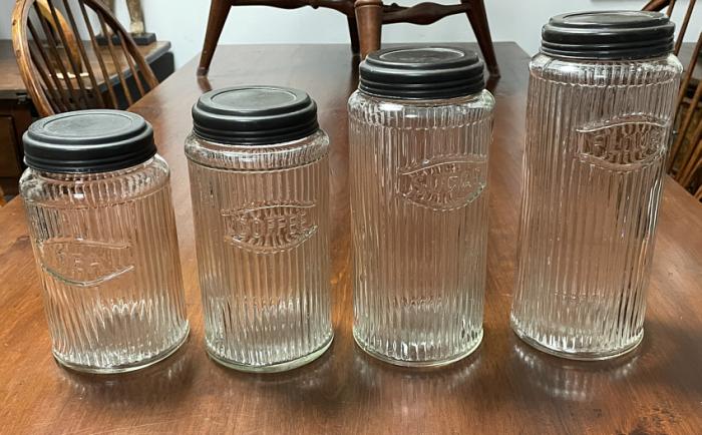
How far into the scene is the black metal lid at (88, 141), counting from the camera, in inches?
32.9in.
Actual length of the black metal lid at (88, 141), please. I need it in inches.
3.8in.
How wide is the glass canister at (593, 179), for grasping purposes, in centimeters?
10.9cm.
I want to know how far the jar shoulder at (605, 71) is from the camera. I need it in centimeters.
86.2cm.
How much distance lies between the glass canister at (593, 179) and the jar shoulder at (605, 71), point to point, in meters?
0.090m.
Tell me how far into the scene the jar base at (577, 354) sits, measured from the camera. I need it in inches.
36.8in.
